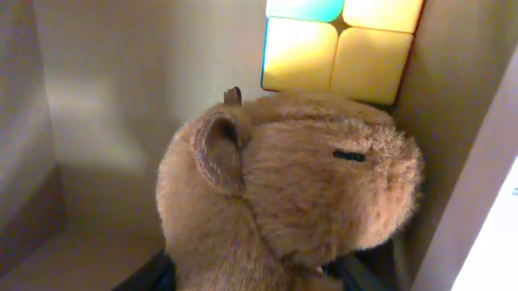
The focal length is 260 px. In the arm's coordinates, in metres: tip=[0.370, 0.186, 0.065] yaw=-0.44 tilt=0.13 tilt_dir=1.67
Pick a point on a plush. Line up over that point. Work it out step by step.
Plush: pixel (299, 194)
Where the gripper would land: (264, 163)
Error right in the image ≈ 0.012 m
Error up in the image ≈ 0.030 m (measured parallel to the ground, though from here the point appears below the landing spot)
Image right, in the arm's axes = (cos(yaw), sin(yaw)) = (cos(-0.44), sin(-0.44)) = (0.905, -0.426)
Image up, in the arm's axes = (-sin(yaw), cos(yaw)) = (0.426, 0.905)
Move = error right × image right + error up × image up = 0.012 × (0.905, -0.426) + 0.030 × (0.426, 0.905) = (0.024, 0.022) m
Target = tip + move = (0.370, 0.186) + (0.024, 0.022) = (0.394, 0.208) m
Length of the move = √(0.024² + 0.022²) = 0.033 m
Lined up before moving (within 0.02 m)? 0.033 ≥ 0.02, so no
